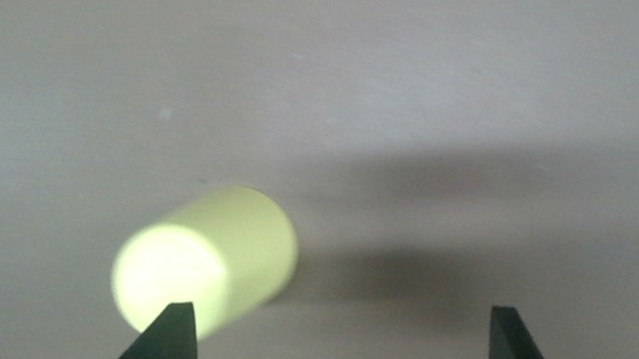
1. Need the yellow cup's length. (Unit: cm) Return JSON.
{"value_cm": 10.1}
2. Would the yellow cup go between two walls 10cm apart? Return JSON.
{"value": true}
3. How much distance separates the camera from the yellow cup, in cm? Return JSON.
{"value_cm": 22.7}
